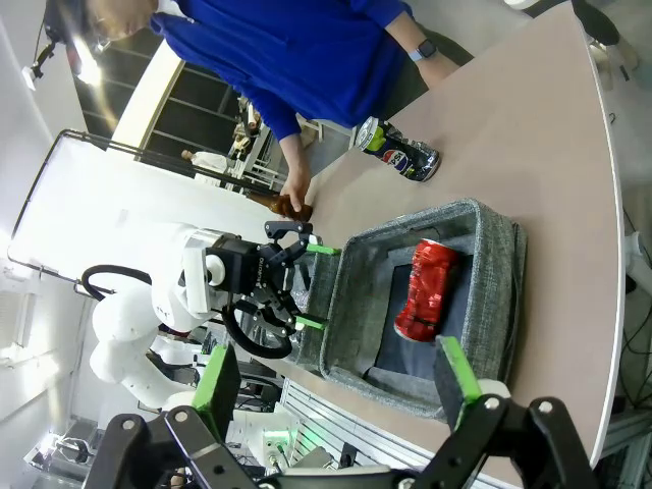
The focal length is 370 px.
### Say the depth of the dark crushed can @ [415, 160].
0.548 meters, roughly.

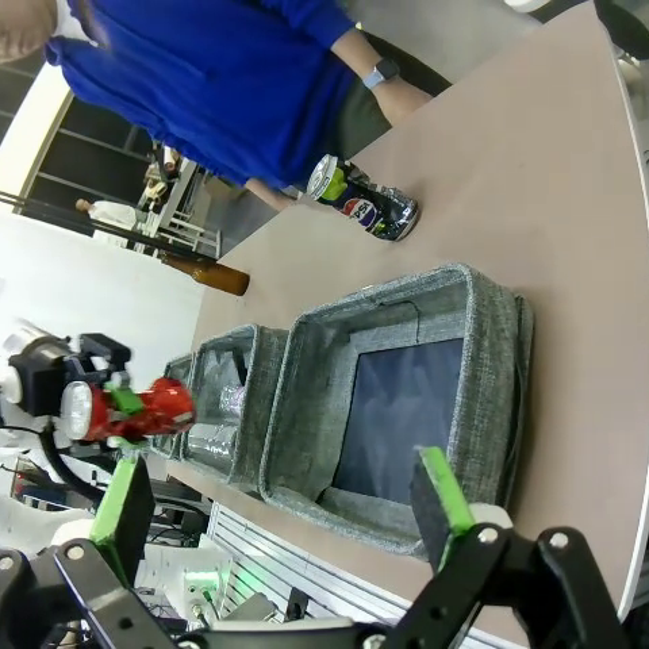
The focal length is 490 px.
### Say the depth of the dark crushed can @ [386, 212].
0.547 meters, roughly.

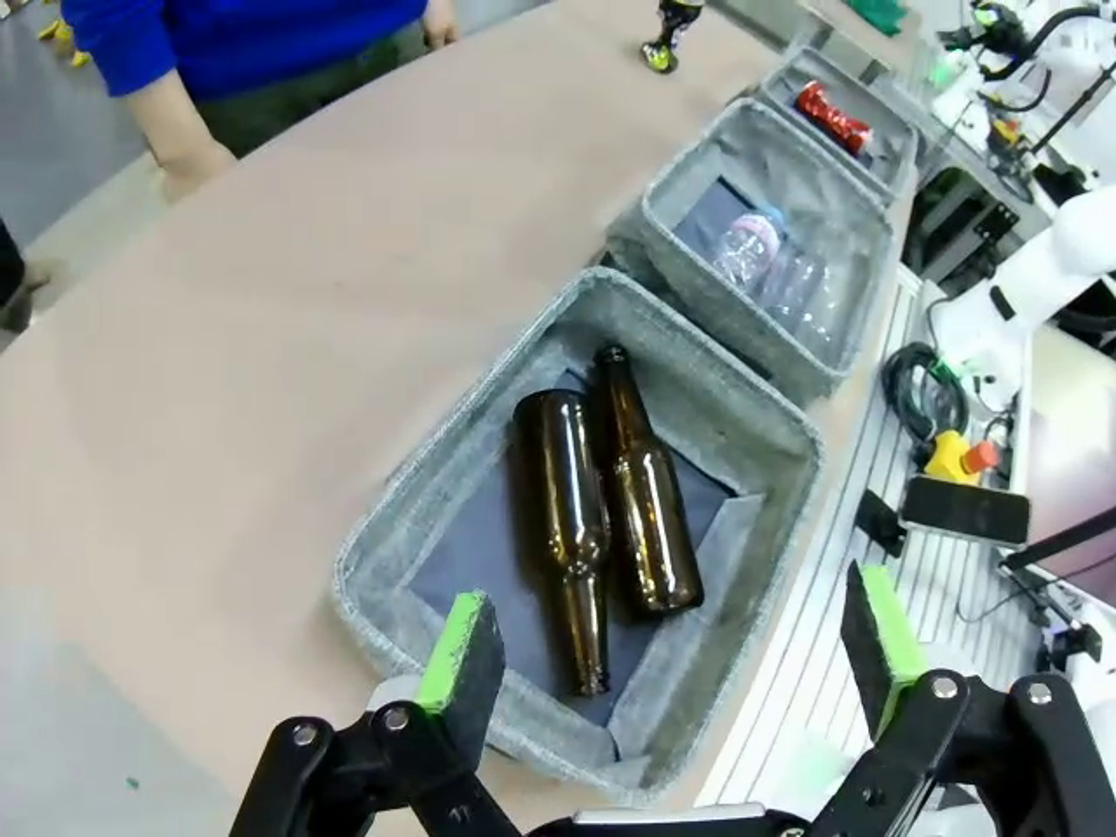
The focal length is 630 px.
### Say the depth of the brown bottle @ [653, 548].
0.390 meters, roughly.

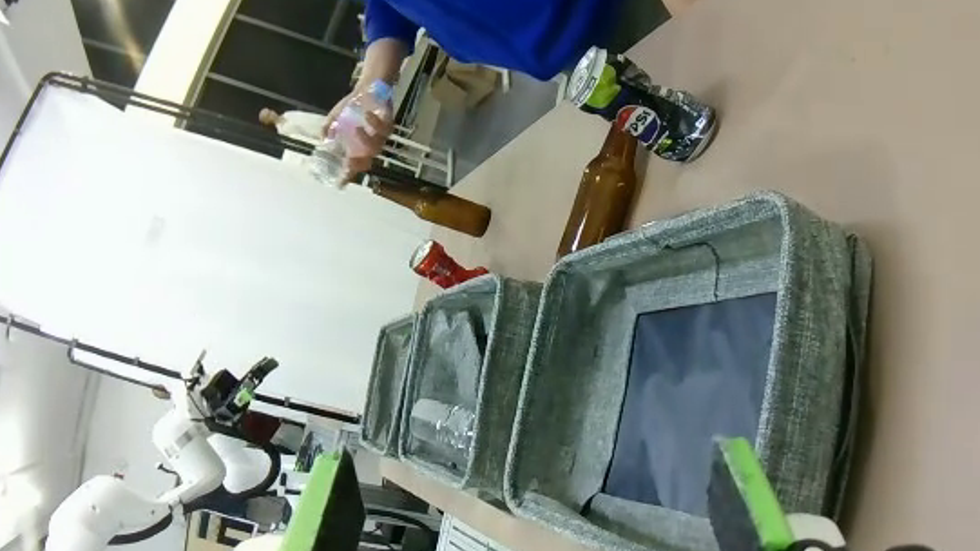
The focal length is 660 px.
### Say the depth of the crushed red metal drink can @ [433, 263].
0.916 meters, roughly.

